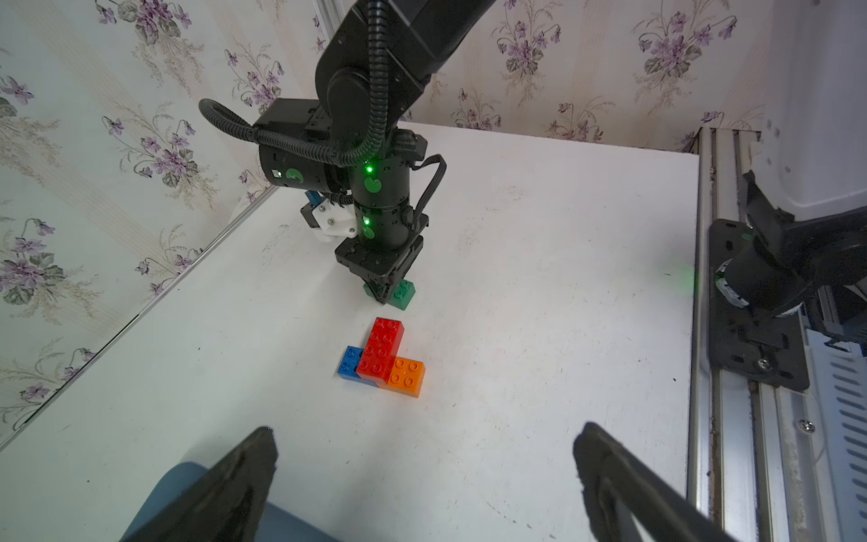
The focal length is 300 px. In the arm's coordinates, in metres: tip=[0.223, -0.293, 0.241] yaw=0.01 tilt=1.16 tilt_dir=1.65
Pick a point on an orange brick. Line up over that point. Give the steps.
Orange brick: at (407, 371)
Spot straight below the gripper: (471, 501)
Error right in the image ≈ -0.059 m
Error up in the image ≈ 0.110 m
Image right, in the arm's axes = (cos(yaw), sin(yaw)) = (cos(0.01), sin(0.01)) = (1.000, 0.010)
Image up, in the arm's axes = (-sin(yaw), cos(yaw)) = (-0.010, 1.000)
Move = error right * image right + error up * image up = -0.059 * (1.000, 0.010) + 0.110 * (-0.010, 1.000) = (-0.060, 0.109) m
New position = tip + move = (0.223, -0.293) + (-0.060, 0.109) = (0.163, -0.184) m
Length of the move = sqrt((-0.060)^2 + 0.109^2) = 0.124 m
Lined up before the move (within 0.02 m)? 0.124 >= 0.02, so no
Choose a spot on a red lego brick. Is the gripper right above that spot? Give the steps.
Red lego brick: at (380, 351)
Spot straight below the gripper: (471, 501)
Error right in the image ≈ -0.086 m
Error up in the image ≈ 0.125 m
Image right, in the arm's axes = (cos(yaw), sin(yaw)) = (cos(0.01), sin(0.01)) = (1.000, 0.010)
Image up, in the arm's axes = (-sin(yaw), cos(yaw)) = (-0.010, 1.000)
Move = error right * image right + error up * image up = -0.086 * (1.000, 0.010) + 0.125 * (-0.010, 1.000) = (-0.087, 0.124) m
New position = tip + move = (0.223, -0.293) + (-0.087, 0.124) = (0.136, -0.169) m
Length of the move = sqrt((-0.087)^2 + 0.124^2) = 0.151 m
Lined up (within 0.02 m)? 0.151 >= 0.02, so no
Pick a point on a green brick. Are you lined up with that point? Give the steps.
Green brick: at (402, 301)
Spot straight below the gripper: (471, 501)
Error right in the image ≈ -0.070 m
Error up in the image ≈ 0.195 m
Image right, in the arm's axes = (cos(yaw), sin(yaw)) = (cos(0.01), sin(0.01)) = (1.000, 0.010)
Image up, in the arm's axes = (-sin(yaw), cos(yaw)) = (-0.010, 1.000)
Move = error right * image right + error up * image up = -0.070 * (1.000, 0.010) + 0.195 * (-0.010, 1.000) = (-0.072, 0.194) m
New position = tip + move = (0.223, -0.293) + (-0.072, 0.194) = (0.151, -0.099) m
Length of the move = sqrt((-0.072)^2 + 0.194^2) = 0.207 m
Lined up (within 0.02 m)? 0.207 >= 0.02, so no
